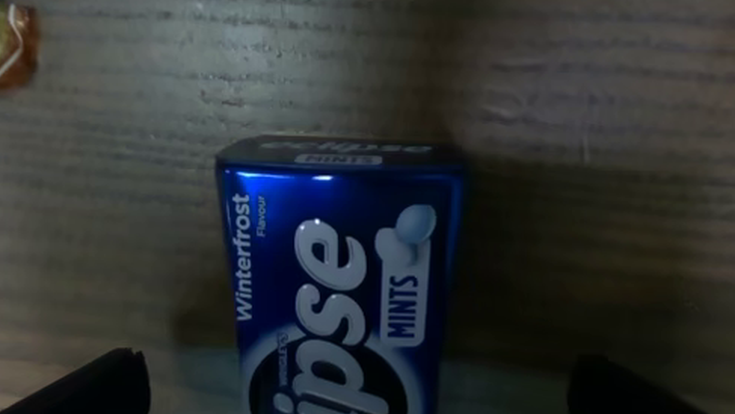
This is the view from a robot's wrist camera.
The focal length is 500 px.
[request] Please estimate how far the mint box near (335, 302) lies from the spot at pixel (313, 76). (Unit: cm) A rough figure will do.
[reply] 4 cm
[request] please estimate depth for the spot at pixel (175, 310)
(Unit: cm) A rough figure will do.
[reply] 10 cm
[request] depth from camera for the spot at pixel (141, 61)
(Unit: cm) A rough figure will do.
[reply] 9 cm
